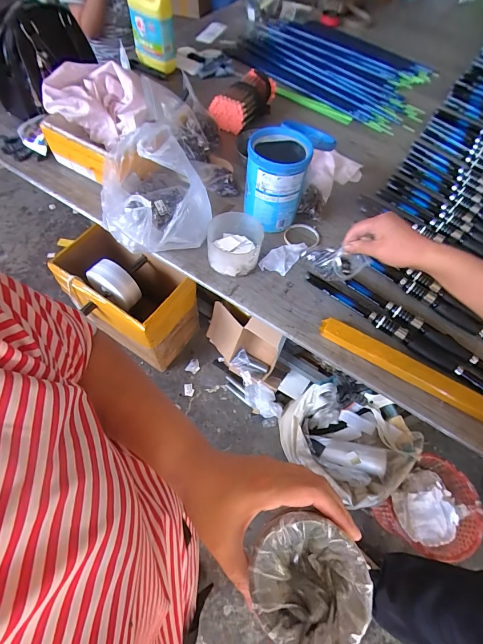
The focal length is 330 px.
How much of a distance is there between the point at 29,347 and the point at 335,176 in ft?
2.823

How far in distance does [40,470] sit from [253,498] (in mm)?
147

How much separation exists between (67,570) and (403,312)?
648 mm

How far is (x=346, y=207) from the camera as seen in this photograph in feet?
2.698

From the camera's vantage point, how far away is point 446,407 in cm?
59.1

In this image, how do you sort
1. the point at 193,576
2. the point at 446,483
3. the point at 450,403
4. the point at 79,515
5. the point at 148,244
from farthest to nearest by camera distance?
the point at 446,483
the point at 148,244
the point at 450,403
the point at 193,576
the point at 79,515

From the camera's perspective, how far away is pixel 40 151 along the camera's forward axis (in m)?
0.841

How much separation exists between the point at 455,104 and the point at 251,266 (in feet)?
3.303

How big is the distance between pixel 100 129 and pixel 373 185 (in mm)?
698

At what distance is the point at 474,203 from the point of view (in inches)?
32.92

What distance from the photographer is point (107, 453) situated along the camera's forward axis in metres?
0.229

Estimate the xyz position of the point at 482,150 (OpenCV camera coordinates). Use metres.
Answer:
(0.705, -0.502, 0.962)

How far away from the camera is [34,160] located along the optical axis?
0.811 meters

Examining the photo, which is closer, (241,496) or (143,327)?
(241,496)

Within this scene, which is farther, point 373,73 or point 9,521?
point 373,73

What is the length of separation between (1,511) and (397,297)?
72.5 centimetres

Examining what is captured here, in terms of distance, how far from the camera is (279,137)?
2.217 ft

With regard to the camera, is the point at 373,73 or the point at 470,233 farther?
the point at 373,73

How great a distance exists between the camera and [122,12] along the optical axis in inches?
49.20

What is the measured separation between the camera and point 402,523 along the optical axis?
103.9 centimetres

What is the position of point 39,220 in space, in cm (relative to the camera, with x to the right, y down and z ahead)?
(-105.6, -53.2, 171.6)

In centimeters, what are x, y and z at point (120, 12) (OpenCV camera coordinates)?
(-45.9, -117.7, 124.9)

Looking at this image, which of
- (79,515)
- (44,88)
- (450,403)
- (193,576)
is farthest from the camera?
(44,88)
